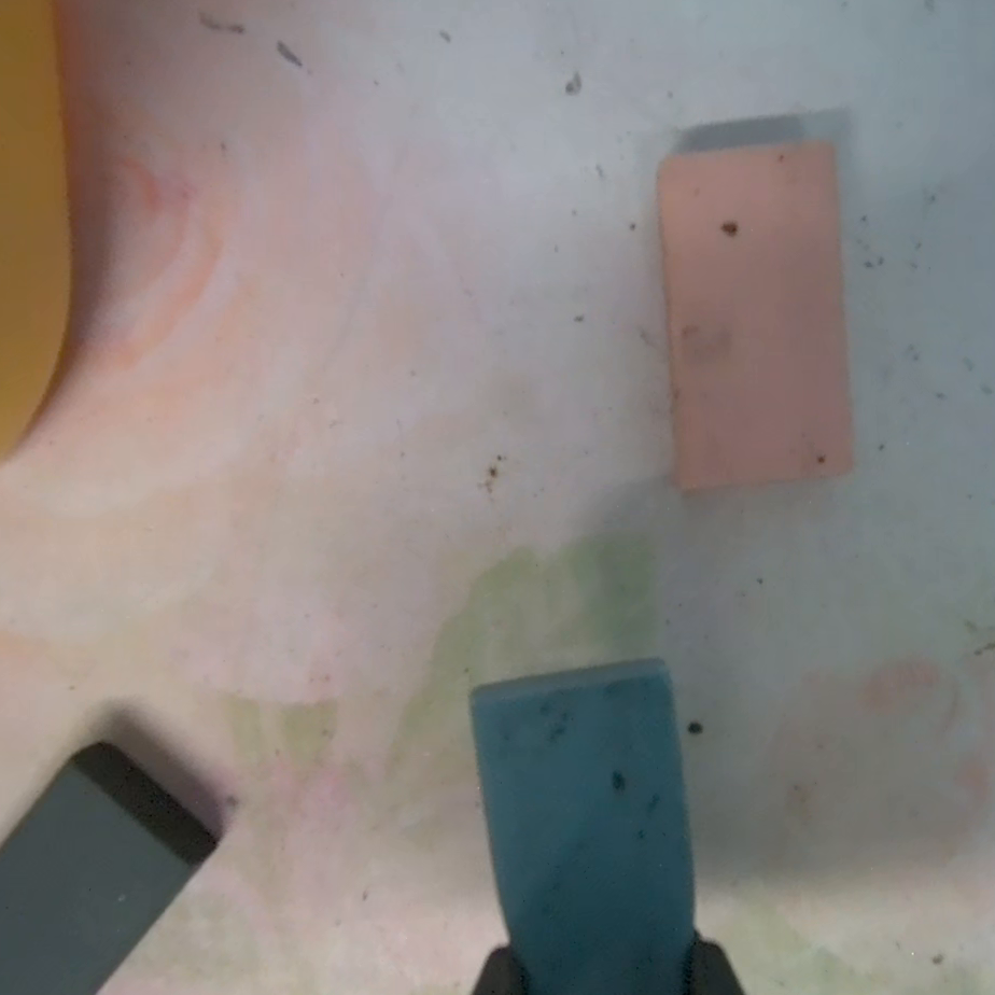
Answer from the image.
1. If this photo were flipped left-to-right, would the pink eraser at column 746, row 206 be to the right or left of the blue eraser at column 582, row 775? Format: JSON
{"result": "left"}
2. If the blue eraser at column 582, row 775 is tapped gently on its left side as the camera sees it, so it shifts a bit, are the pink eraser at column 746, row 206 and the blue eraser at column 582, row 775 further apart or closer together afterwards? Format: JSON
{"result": "closer together"}
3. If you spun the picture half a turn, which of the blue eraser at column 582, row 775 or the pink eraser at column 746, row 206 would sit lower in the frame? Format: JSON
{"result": "the pink eraser"}
